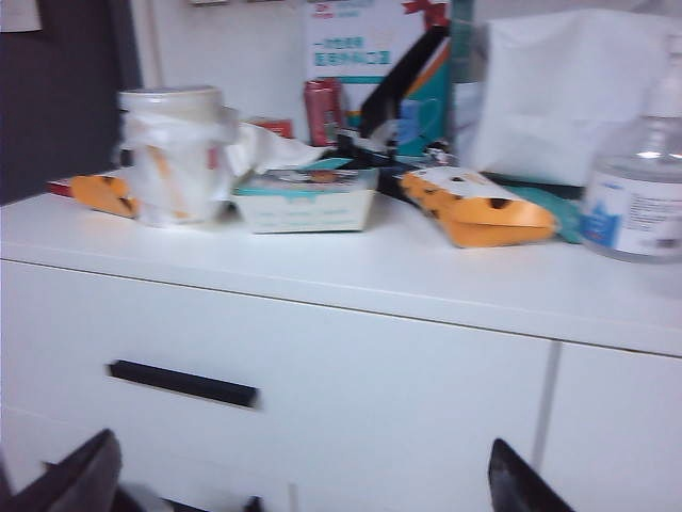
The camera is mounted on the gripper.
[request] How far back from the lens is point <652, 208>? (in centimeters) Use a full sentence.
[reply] In this image, the depth of point <652, 208> is roughly 36.0 cm.
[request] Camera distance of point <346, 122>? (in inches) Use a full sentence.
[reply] In camera coordinates, point <346, 122> has a depth of 31.7 in.
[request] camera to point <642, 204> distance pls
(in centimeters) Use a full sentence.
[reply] Point <642, 204> has a depth from the camera of 36.2 cm.
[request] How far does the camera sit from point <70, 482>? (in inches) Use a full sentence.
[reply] Point <70, 482> has a depth from the camera of 3.1 in.
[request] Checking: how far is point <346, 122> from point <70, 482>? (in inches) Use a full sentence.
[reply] The actual distance between point <346, 122> and point <70, 482> is close to 30.4 in.
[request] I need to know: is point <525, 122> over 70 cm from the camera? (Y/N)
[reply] N
